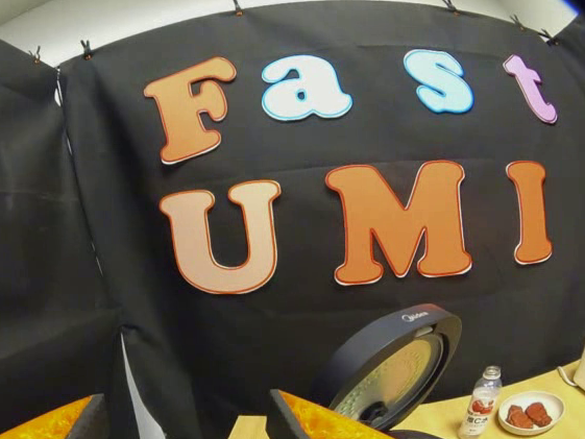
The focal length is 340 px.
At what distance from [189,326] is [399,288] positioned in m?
0.601

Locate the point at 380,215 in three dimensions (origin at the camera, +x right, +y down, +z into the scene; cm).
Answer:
(21.6, -1.5, 79.5)

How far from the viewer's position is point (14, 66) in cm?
63.8

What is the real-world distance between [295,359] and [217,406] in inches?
14.54

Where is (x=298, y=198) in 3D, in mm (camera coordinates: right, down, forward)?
(17, -57, 814)

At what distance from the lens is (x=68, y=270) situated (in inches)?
27.41

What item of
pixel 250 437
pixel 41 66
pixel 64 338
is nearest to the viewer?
pixel 64 338

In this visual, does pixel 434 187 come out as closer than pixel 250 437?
No

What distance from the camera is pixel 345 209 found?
0.800 metres

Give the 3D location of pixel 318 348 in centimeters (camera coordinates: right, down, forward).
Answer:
(8.6, 36.8, 80.3)

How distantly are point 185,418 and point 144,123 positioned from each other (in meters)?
1.087

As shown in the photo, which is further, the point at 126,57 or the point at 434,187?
the point at 126,57

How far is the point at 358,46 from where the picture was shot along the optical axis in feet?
2.764

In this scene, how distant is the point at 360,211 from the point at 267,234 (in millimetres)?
238

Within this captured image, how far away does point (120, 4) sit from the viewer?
3.006ft

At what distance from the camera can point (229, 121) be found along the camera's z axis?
0.848 meters

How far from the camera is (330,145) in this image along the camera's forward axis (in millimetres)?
823

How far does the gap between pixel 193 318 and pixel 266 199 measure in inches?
17.06

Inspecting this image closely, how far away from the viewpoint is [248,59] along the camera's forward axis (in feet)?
2.816

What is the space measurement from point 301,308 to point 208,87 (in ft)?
2.361

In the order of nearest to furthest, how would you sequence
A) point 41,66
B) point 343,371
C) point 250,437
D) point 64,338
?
1. point 343,371
2. point 64,338
3. point 250,437
4. point 41,66

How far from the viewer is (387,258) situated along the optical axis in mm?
790
